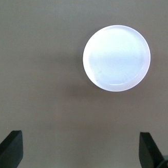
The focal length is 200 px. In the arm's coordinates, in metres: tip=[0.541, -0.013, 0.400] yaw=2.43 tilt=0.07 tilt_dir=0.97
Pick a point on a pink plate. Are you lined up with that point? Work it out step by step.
Pink plate: at (116, 57)
Spot straight below the gripper: (89, 60)
Gap right in the image ≈ 0.076 m
Gap up in the image ≈ 0.005 m
Image right, in the arm's axes = (cos(yaw), sin(yaw)) = (cos(2.43), sin(2.43)) = (-0.757, 0.653)
Image up, in the arm's axes = (-sin(yaw), cos(yaw)) = (-0.653, -0.757)
Move = gap right * image right + gap up * image up = 0.076 * (-0.757, 0.653) + 0.005 * (-0.653, -0.757) = (-0.061, 0.046) m
New position = tip + move = (0.541, -0.013) + (-0.061, 0.046) = (0.480, 0.033) m
Length of the move = sqrt((-0.061)^2 + 0.046^2) = 0.076 m
Lined up (within 0.02 m)? 0.076 >= 0.02, so no
